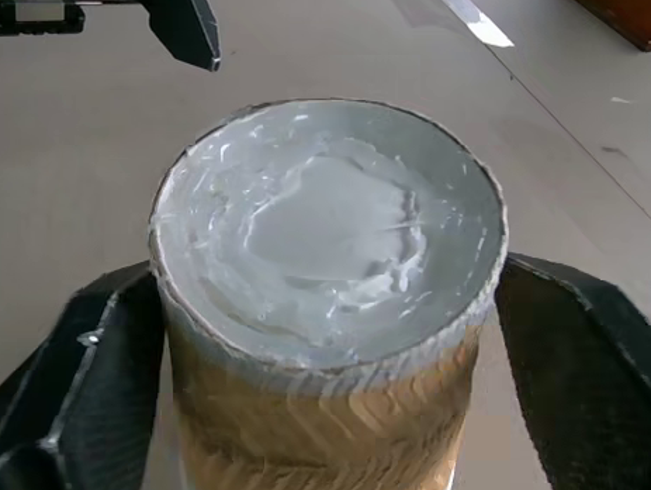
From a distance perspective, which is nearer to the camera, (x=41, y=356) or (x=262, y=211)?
(x=41, y=356)

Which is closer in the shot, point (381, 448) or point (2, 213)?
point (381, 448)

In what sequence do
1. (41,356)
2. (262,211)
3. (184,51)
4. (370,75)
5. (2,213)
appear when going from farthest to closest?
(370,75) > (2,213) > (184,51) > (262,211) > (41,356)

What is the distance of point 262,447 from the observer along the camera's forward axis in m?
0.076

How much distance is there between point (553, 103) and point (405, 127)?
0.940ft

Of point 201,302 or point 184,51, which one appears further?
point 184,51

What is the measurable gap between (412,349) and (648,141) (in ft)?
1.036

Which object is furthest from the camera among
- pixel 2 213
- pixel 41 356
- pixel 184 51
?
pixel 2 213

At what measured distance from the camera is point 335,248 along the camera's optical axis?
8.1cm

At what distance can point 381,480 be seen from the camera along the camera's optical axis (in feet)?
0.266

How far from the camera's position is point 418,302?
0.244 feet

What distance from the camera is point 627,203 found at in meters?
0.298

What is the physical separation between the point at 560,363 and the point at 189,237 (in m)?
0.055

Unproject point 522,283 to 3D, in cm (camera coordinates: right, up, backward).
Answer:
(3.2, -0.6, -9.3)

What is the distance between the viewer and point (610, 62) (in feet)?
1.202

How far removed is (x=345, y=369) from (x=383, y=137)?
0.044m

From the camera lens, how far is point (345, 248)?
0.266 ft

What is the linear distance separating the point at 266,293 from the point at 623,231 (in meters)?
0.265

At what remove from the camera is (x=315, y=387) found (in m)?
0.068

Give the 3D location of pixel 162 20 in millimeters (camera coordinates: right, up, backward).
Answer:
(-63, 87, -205)

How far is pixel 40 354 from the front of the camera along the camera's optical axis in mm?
64

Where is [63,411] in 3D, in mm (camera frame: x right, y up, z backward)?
(-27, -18, -57)

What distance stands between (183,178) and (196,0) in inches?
5.06
